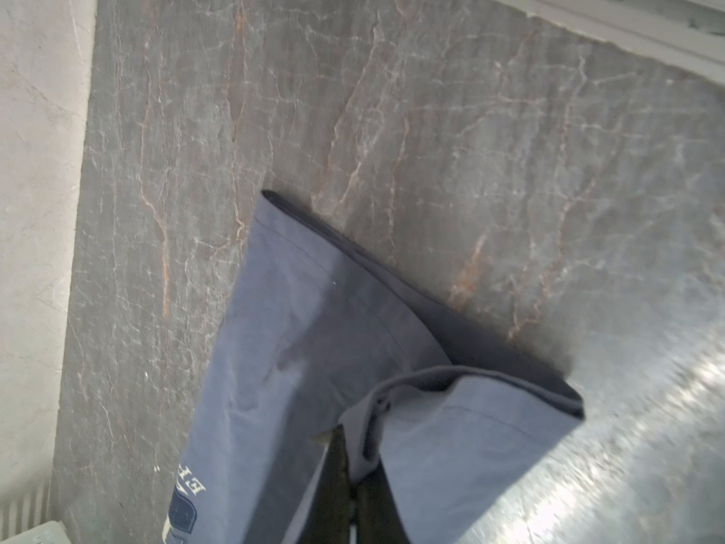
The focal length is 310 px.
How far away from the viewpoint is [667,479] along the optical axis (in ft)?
0.45

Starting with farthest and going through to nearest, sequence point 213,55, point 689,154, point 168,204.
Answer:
point 168,204, point 213,55, point 689,154

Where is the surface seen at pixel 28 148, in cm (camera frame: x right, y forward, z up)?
(-31.9, 28.6, 11.1)

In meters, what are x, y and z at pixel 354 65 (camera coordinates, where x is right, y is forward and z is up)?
(-0.005, 0.168, 0.107)

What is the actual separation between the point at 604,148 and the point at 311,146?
0.15 meters

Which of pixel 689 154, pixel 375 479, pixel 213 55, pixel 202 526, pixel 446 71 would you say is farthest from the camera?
pixel 202 526

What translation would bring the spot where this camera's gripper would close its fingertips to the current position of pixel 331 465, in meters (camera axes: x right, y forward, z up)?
(-0.005, -0.017, 0.004)

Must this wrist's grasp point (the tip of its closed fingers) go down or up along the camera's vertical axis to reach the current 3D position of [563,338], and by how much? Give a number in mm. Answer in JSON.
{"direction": "up", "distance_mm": 21}

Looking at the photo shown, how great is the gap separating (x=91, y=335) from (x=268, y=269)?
0.30 metres

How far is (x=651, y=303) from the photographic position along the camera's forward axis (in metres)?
0.13

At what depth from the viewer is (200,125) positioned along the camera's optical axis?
0.23 metres

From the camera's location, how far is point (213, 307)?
9.92 inches

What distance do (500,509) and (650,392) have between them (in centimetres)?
9.7

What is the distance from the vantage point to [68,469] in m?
0.46

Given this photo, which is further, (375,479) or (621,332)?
(621,332)

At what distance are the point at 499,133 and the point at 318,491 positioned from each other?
0.15 metres

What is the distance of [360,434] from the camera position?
0.291 feet

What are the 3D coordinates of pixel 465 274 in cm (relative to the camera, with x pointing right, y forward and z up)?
(5.4, 16.0, -0.1)

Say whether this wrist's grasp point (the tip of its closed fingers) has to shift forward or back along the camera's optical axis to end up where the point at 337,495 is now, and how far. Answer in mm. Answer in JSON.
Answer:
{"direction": "back", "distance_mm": 27}

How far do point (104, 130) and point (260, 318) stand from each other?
237 millimetres

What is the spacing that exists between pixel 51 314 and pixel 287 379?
0.39 m

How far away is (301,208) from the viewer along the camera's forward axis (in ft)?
0.65

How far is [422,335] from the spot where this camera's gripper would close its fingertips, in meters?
0.09

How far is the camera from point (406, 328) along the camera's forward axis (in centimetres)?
17.5

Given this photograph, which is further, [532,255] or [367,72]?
[367,72]

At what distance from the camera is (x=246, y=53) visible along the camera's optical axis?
0.20 metres

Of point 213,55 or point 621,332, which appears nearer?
point 621,332
